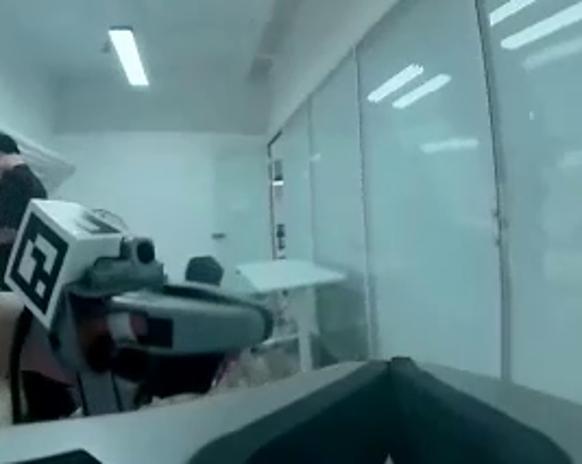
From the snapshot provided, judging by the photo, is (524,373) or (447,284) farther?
(447,284)

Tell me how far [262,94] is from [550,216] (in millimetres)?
4215

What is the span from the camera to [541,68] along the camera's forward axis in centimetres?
79.0

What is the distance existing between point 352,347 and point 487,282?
154.0 centimetres

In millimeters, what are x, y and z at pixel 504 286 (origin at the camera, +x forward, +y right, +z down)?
(1068, 791, 229)

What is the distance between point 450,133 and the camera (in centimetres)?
127.5

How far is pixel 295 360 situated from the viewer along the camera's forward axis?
9.465 ft

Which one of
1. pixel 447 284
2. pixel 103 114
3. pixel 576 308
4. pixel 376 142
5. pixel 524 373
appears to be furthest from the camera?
pixel 103 114

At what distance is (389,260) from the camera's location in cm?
188.1

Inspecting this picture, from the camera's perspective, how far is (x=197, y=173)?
435.3cm

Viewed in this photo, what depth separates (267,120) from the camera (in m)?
4.472

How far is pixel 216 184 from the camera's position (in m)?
4.423

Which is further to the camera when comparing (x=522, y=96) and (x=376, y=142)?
(x=376, y=142)

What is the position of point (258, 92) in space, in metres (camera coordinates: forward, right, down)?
(4.400, -0.513, -1.891)

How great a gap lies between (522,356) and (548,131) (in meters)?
0.850

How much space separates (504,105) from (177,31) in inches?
134.58

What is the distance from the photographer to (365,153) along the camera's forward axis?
204.7 cm

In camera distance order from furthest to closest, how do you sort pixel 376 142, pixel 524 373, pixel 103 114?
pixel 103 114 → pixel 376 142 → pixel 524 373

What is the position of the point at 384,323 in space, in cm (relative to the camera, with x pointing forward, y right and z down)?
(199.4, 56.5, 58.7)

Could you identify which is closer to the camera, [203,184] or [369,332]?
[369,332]

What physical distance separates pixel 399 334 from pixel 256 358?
1553 millimetres

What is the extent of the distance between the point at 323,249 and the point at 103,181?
2.977 meters

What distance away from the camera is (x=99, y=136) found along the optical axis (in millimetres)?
4020
